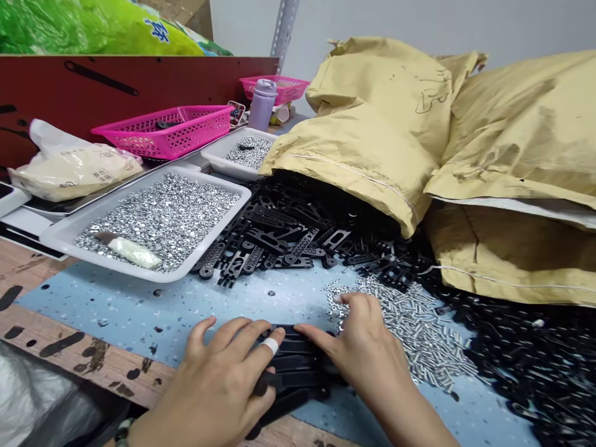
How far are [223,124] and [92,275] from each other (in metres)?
0.468

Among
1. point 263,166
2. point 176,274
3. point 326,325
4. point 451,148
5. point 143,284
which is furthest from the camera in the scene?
point 451,148

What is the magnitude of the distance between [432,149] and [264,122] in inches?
19.82

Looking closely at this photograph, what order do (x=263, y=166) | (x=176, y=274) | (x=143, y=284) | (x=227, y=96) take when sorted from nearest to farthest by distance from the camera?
(x=176, y=274), (x=143, y=284), (x=263, y=166), (x=227, y=96)

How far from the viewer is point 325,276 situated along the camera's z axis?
0.347 metres

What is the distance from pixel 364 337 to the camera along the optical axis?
21.3 centimetres

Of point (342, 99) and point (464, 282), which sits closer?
point (464, 282)

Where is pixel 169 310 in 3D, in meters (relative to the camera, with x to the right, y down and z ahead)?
(-0.166, 0.149, 0.231)

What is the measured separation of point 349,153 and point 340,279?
0.279 meters

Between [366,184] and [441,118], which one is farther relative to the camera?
[441,118]

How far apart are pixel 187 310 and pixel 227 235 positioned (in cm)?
15.0

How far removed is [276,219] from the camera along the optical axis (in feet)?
1.051

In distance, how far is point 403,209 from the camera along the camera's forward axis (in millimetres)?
341

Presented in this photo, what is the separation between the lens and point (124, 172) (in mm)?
288

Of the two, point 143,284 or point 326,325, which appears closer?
point 143,284

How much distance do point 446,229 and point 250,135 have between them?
22.53 inches

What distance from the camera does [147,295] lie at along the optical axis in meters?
0.233

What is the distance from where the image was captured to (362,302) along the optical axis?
245 millimetres

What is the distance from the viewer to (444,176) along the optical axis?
1.123 feet

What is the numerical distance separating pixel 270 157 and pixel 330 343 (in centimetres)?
38.7

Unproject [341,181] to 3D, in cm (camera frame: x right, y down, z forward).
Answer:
(6.3, -8.6, 31.1)

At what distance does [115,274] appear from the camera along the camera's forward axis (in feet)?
0.770

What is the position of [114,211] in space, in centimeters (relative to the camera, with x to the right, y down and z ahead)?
(-27.3, -2.4, 25.6)
